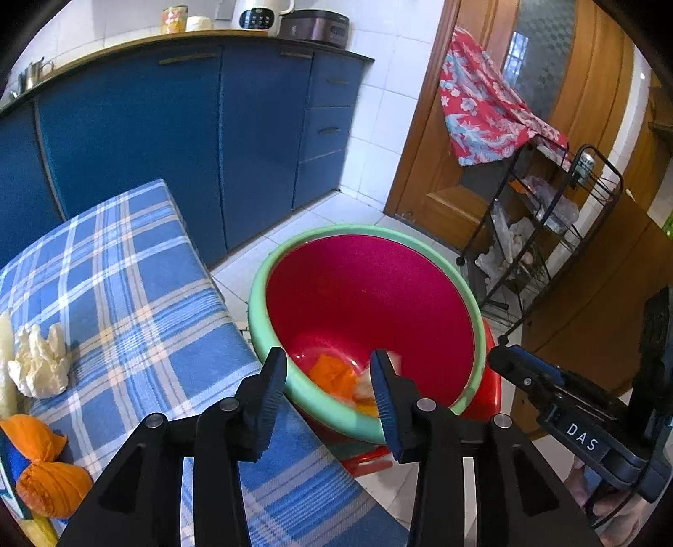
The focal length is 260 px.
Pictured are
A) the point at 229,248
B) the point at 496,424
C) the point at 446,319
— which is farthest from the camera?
the point at 229,248

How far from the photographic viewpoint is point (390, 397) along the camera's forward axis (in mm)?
85

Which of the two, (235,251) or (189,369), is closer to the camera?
(189,369)

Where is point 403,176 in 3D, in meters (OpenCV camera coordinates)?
(0.351, -0.537, 1.145)

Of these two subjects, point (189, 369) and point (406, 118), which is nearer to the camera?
point (189, 369)

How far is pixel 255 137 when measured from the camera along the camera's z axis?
697 millimetres

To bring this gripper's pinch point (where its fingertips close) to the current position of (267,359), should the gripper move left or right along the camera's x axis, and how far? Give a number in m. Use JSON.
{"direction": "left", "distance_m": 0.027}

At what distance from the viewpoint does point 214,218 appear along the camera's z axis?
0.762m

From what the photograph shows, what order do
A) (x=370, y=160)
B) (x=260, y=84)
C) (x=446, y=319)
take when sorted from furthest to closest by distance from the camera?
1. (x=370, y=160)
2. (x=260, y=84)
3. (x=446, y=319)

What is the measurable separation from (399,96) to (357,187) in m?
0.556

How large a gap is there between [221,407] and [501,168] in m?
1.201

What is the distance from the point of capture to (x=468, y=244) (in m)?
1.079

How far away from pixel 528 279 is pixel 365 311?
2.593ft

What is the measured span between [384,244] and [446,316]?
0.398ft

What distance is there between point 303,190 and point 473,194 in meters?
0.784

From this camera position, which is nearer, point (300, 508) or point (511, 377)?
point (300, 508)

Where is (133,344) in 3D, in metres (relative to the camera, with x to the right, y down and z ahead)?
(-0.141, 0.040, 0.143)

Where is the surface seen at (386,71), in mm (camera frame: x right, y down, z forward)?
(252, -974, 846)

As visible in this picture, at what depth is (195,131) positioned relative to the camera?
0.508 m

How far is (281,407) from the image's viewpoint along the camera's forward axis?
0.141 meters

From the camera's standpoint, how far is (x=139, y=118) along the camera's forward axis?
0.354 meters

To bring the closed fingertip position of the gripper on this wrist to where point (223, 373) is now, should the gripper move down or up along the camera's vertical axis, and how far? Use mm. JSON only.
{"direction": "down", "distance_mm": 19}

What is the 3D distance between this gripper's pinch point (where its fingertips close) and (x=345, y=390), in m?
0.292

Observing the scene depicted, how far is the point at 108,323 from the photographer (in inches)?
5.77

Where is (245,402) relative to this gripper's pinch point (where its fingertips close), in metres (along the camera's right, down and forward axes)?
(-0.029, 0.004, -0.051)

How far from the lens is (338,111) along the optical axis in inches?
37.68

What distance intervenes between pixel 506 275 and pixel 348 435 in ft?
2.529
